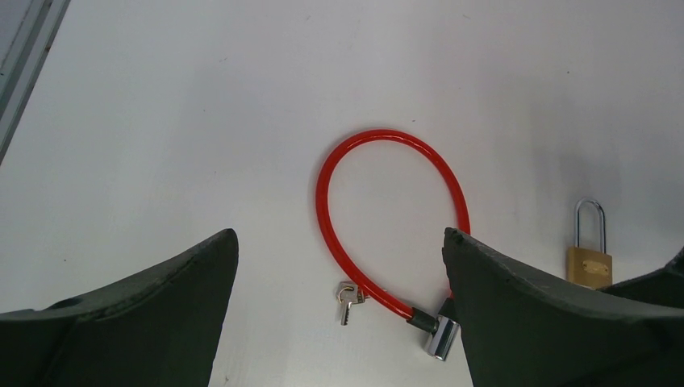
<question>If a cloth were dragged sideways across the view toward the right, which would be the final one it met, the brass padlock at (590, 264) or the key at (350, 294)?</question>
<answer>the brass padlock</answer>
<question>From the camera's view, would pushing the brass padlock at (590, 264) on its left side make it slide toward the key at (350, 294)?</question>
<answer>no</answer>
